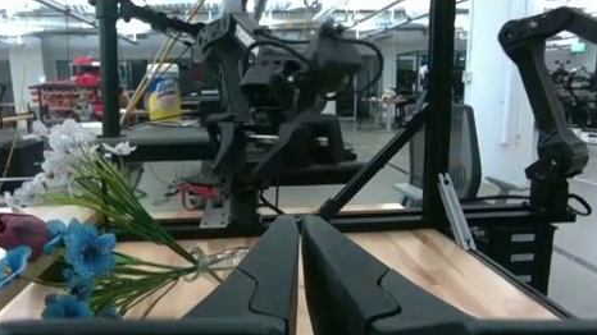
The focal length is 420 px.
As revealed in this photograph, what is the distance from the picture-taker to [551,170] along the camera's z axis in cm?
80.8

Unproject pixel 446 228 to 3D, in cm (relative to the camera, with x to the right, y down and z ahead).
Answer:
(27.2, 11.3, 79.7)

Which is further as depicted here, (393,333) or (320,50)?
(320,50)

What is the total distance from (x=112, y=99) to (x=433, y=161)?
0.751 meters

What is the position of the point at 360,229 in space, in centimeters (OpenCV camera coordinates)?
(11.3, 11.5, 78.3)

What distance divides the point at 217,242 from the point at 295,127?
1.074 ft

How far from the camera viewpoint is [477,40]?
3552 mm

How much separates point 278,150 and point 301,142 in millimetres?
29

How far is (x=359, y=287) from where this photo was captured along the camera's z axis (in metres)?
0.069

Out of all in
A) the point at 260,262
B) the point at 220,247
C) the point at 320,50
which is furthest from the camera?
the point at 220,247

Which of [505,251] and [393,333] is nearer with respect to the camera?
[393,333]

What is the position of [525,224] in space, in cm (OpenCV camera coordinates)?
(42.8, 10.8, 82.3)

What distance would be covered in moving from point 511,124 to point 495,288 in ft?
11.349

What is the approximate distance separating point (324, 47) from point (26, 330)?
19.99 inches

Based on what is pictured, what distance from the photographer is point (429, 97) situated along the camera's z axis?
2.515 feet

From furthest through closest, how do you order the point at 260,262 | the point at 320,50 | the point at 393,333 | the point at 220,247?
the point at 220,247 → the point at 320,50 → the point at 260,262 → the point at 393,333

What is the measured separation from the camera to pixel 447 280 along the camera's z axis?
1.975 ft

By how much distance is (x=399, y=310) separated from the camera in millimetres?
62

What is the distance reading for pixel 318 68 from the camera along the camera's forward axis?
0.510 meters

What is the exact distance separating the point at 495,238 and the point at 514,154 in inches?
125.86

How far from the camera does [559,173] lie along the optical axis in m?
0.801

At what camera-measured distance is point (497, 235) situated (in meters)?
0.817

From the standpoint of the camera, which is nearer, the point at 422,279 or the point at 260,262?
the point at 260,262
